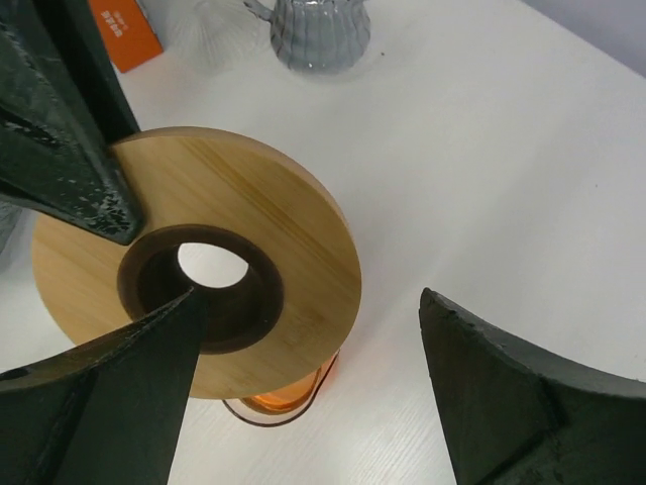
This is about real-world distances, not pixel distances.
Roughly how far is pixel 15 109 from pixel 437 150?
14.75 inches

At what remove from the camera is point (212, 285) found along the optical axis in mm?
399

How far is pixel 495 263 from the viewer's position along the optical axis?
387 mm

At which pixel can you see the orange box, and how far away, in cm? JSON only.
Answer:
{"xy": [126, 30], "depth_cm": 40.2}

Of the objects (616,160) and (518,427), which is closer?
(518,427)

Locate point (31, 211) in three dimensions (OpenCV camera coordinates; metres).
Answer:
(-0.317, -0.037, 0.425)

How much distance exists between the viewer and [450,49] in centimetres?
43.4

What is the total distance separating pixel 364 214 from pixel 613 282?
0.25 m

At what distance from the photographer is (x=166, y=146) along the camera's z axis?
116 mm

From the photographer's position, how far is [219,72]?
44.5 cm

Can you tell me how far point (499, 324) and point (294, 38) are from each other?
1.130 ft

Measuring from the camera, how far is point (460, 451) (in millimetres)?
107

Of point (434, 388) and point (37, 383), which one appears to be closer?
point (37, 383)

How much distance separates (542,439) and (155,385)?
88mm

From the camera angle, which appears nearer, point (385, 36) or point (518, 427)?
point (518, 427)

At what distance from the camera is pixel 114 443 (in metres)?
0.08

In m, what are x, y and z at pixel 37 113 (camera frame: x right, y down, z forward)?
(-0.075, -0.035, 0.103)

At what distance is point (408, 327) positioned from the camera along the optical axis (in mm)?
380
